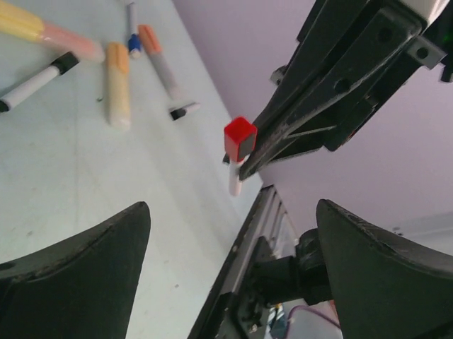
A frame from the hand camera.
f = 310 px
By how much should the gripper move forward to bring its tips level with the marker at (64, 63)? 17.0 cm.
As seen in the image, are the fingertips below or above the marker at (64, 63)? Below.
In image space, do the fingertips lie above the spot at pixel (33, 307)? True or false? True.
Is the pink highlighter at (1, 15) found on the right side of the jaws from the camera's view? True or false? False.
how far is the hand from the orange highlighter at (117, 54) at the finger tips 28.5 cm.
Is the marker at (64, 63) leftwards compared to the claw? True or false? True.
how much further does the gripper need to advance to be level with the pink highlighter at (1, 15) 15.9 cm.
